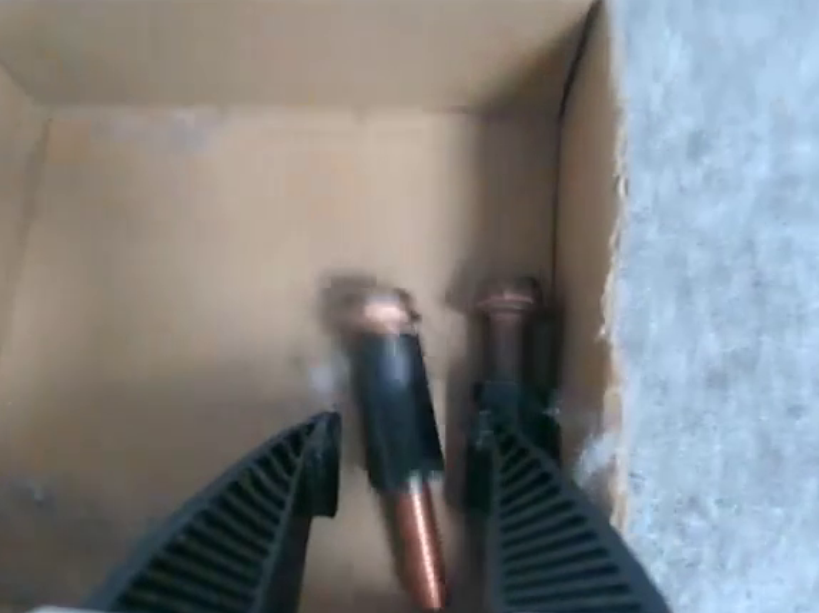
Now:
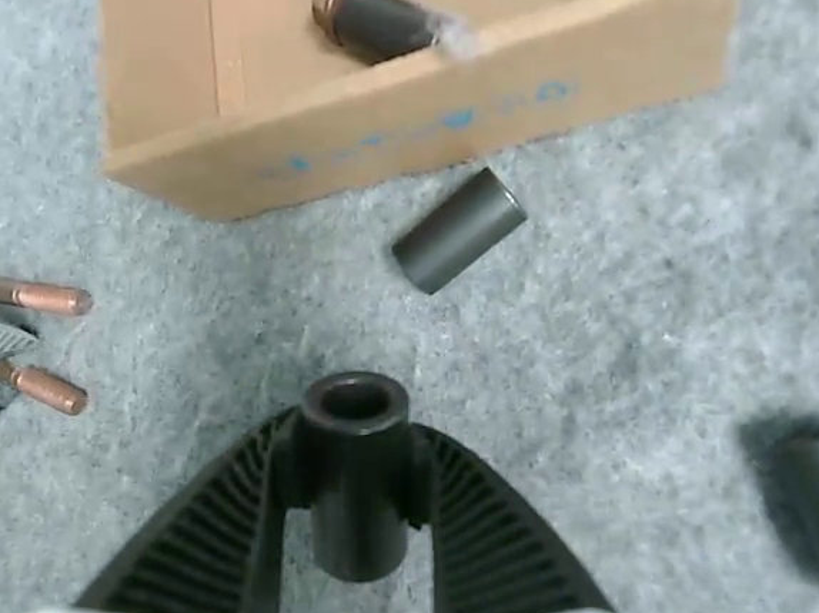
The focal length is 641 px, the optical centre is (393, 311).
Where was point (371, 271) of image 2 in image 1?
out of view
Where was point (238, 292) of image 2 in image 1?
out of view
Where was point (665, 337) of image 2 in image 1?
out of view
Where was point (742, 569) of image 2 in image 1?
out of view
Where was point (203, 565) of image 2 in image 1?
on the gripper
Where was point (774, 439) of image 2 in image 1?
out of view
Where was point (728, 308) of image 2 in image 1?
out of view
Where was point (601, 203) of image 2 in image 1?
out of view
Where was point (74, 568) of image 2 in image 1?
out of view
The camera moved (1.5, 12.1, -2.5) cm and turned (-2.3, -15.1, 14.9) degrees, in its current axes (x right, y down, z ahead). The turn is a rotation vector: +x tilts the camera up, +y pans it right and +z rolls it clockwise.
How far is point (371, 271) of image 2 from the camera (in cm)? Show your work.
Same point in image 1: out of view, so can't triangulate
Depth by eye ≈ 19.5 cm
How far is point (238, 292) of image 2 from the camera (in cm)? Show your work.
Same point in image 1: out of view, so can't triangulate
Depth by eye ≈ 21.5 cm
